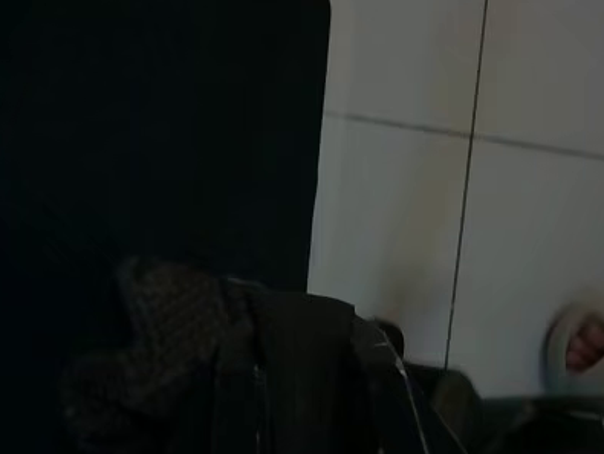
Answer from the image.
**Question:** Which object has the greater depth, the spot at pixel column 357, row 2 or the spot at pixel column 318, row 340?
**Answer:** spot at pixel column 357, row 2

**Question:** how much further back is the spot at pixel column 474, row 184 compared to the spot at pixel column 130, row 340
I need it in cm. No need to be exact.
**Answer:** 63

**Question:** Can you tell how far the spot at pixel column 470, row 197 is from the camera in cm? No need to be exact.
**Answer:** 74

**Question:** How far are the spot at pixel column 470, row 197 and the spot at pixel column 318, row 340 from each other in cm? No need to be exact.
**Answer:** 67

